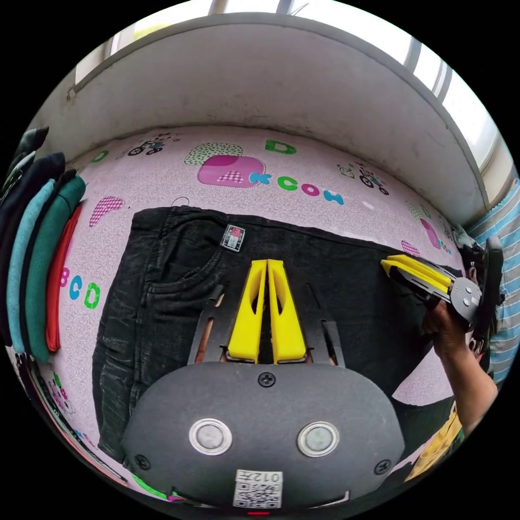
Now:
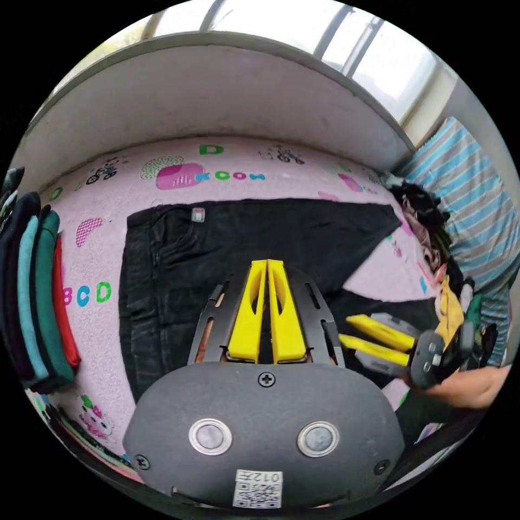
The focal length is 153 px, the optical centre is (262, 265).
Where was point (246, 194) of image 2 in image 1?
[314, 219]
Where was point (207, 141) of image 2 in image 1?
[277, 137]
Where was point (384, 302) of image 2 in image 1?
[419, 406]
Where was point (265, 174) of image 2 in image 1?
[343, 197]
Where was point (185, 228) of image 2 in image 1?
[208, 254]
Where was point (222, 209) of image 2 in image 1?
[273, 236]
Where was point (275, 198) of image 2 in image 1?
[352, 237]
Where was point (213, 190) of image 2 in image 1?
[269, 201]
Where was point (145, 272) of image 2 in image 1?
[132, 306]
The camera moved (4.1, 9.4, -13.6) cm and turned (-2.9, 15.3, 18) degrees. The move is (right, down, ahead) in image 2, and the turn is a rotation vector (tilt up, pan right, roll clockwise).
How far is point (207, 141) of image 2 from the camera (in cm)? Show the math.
Match in image 1: (277, 137)
Lens distortion: too large to triangulate
Depth by eye ≈ 56.3 cm
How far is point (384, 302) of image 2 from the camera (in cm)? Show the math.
Match in image 1: (419, 406)
Lens distortion: too large to triangulate
Depth by eye ≈ 40.3 cm
